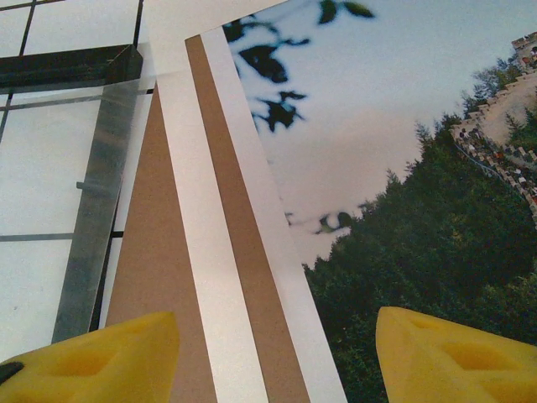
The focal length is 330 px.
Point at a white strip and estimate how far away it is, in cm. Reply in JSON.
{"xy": [315, 360], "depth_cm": 16.0}
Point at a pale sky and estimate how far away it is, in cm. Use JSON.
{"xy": [388, 71], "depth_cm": 19.8}
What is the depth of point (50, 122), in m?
0.234
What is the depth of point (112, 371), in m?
0.061
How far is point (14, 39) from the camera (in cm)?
26.7
